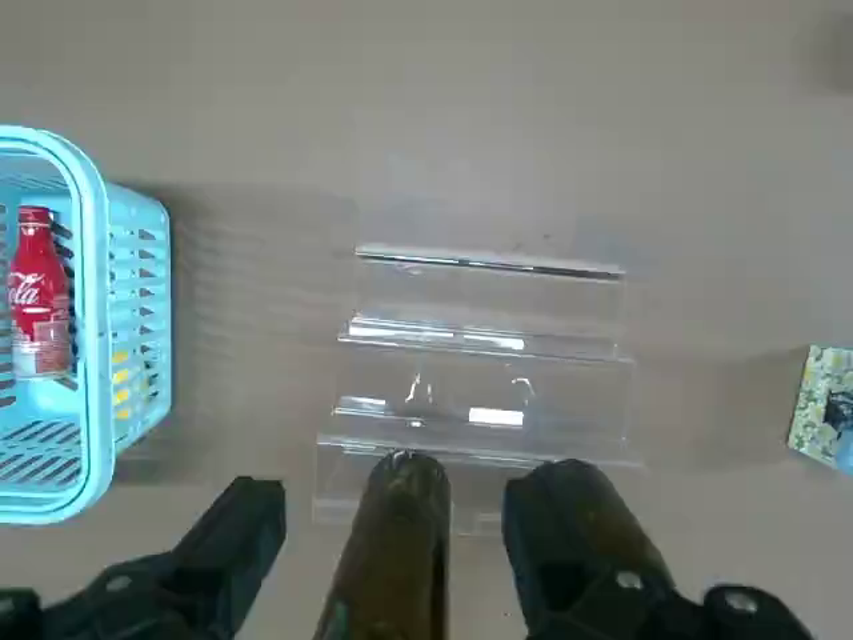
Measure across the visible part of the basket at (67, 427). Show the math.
Real size ≈ 28.4 cm
Edge pixels: (85, 156), (85, 507)
Size in pixels = 507 - 156 = 351 px
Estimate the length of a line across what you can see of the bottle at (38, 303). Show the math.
Real size ≈ 18.0 cm
Edge pixels: (36, 206), (40, 377)
Size in pixels = √((40 - 36)² + (377 - 206)²) = 171 px
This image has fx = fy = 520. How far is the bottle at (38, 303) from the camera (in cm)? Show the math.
Depth = focal length · real size / size in pixels = 520 · 18.0 / 171 = 54.7 cm
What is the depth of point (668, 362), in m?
0.575
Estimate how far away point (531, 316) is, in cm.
57.2
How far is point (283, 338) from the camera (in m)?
0.582
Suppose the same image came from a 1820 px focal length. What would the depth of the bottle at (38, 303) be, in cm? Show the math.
Depth = focal length · real size / size in pixels = 1820 · 18.0 / 171 = 191.6 cm
